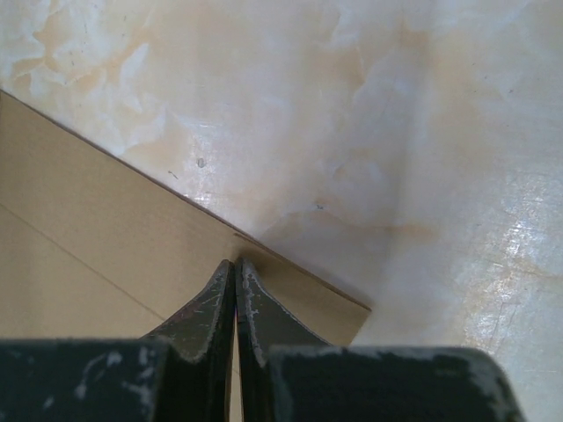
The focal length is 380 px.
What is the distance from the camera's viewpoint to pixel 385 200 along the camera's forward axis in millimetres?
129

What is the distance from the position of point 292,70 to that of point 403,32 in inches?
1.38

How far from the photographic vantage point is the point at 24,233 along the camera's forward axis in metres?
0.19

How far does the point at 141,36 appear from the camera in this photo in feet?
0.47

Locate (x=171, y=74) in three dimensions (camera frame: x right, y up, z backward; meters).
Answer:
(-0.042, 0.052, -0.142)

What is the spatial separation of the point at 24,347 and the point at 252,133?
115mm

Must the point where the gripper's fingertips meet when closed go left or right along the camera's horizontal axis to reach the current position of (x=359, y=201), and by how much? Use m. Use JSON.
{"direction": "right", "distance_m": 0.044}

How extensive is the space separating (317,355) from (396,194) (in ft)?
0.34

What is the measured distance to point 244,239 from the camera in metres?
0.15

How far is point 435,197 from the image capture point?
124 mm

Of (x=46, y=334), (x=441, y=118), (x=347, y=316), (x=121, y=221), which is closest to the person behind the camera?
(x=441, y=118)

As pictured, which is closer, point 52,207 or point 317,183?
point 317,183

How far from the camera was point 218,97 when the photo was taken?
0.454 feet

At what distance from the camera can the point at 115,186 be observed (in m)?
0.16

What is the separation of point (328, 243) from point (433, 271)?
3.5 centimetres

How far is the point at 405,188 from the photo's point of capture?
0.13m

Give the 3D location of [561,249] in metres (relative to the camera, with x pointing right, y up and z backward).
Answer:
(0.081, -0.011, -0.117)

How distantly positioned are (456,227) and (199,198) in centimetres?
9.3

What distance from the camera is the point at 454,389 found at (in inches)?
1.27

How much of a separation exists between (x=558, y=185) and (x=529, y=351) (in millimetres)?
53

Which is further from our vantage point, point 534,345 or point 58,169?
point 58,169

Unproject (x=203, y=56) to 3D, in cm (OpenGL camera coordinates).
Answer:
(-2.9, 5.6, -13.7)

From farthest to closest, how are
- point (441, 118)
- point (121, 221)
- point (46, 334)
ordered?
1. point (46, 334)
2. point (121, 221)
3. point (441, 118)

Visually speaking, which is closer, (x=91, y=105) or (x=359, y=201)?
(x=359, y=201)

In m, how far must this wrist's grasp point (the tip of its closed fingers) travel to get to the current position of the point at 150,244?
0.04

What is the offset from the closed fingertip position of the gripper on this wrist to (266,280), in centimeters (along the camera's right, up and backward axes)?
(1.1, -0.6, -0.3)

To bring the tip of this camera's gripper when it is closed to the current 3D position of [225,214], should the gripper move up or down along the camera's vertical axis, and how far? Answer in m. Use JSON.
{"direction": "up", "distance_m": 0.020}
